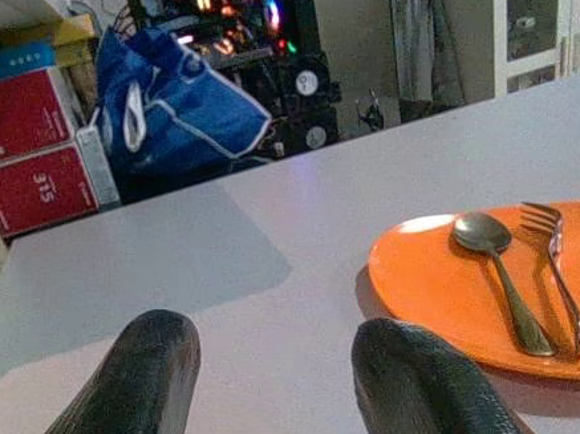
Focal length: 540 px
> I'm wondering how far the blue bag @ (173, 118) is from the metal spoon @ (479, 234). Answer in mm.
The distance is about 581mm.
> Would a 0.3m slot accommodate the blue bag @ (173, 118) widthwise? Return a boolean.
True
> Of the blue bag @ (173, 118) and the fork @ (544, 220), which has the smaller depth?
The fork.
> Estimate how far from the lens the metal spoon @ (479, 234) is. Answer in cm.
That's 41.3cm.
